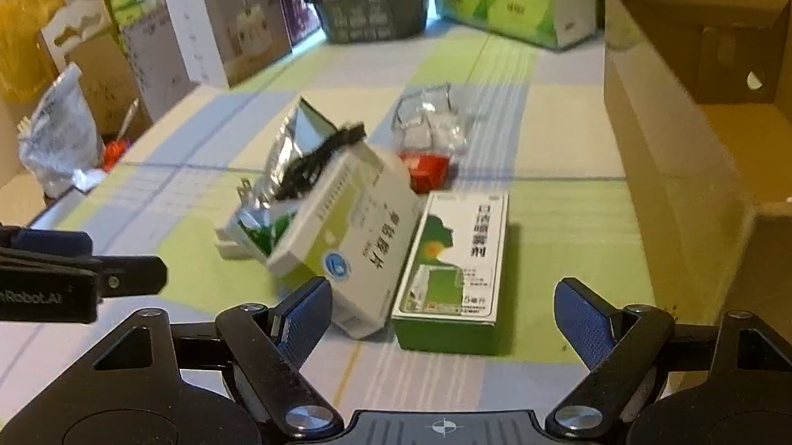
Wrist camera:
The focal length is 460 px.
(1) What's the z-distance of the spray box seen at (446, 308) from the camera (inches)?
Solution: 9.3
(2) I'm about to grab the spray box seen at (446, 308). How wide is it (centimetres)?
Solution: 5.5
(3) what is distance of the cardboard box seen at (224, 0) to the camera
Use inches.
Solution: 22.0
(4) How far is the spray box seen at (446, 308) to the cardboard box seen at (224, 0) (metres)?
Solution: 0.545
